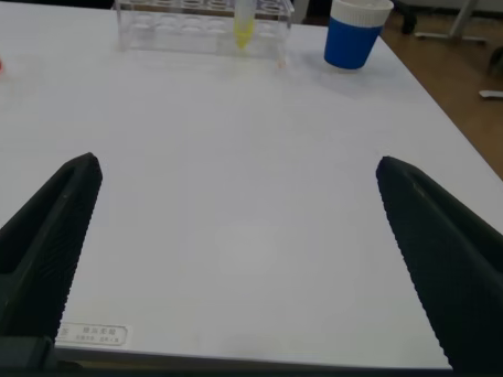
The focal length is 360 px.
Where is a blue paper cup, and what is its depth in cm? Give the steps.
Position in the image: (361, 9)
Opposite edges: (329, 27), (378, 34)
Size in pixels = √((378 − 329)² + (34 − 27)²) = 49 px
Actual size ≈ 6.3 cm
Distance = focal length × actual size / size in pixels = 360 × 6.3 / 49 = 46.3 cm
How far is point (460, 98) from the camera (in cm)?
201.5
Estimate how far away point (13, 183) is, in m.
0.31
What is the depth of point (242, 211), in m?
0.30
